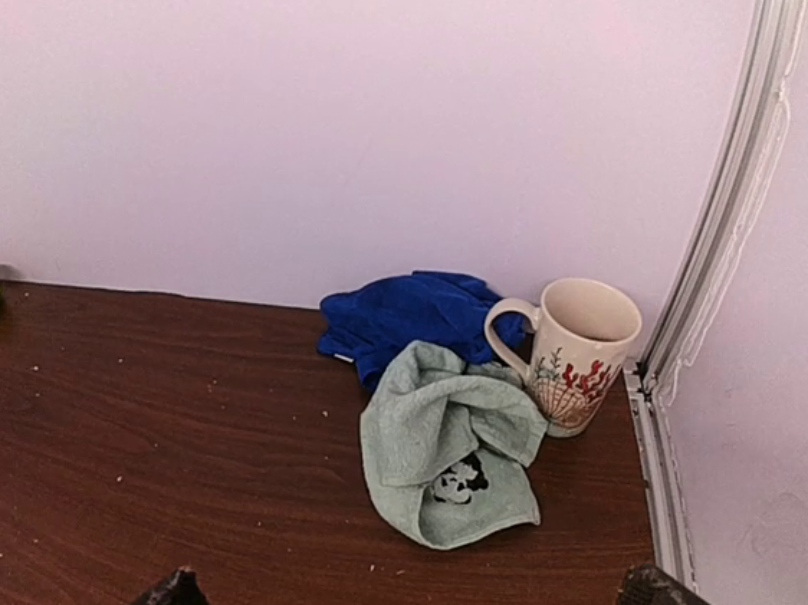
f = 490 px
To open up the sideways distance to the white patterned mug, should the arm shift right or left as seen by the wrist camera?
left
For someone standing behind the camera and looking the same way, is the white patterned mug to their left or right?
right
